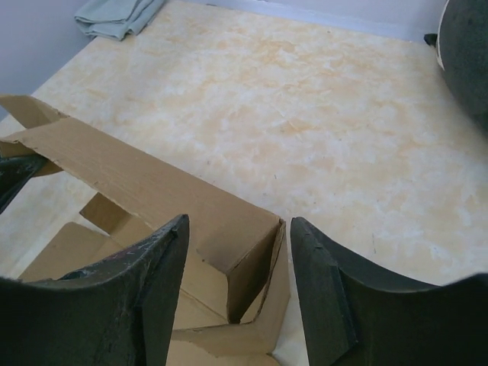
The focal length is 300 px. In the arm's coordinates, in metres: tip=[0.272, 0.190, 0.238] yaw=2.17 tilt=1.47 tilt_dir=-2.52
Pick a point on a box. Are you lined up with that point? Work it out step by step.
Box: at (234, 282)
Spot straight below the gripper: (244, 245)
Gap right in the picture ≈ -0.007 m
Gap up in the picture ≈ -0.019 m
Picture right, in the arm's axes = (cos(yaw), sin(yaw)) = (cos(2.17), sin(2.17)) = (-0.564, 0.826)
Picture up, in the arm's axes = (-sin(yaw), cos(yaw)) = (-0.826, -0.564)
Move = gap right · picture right + gap up · picture up = -0.007 · (-0.564, 0.826) + (-0.019) · (-0.826, -0.564) = (0.020, 0.005) m
Target = tip + move = (0.272, 0.190) + (0.020, 0.005) = (0.292, 0.195) m
Length of the move = √(0.020² + 0.005²) = 0.021 m
Lined up (within 0.02 m)? 0.021 ≥ 0.02, so no
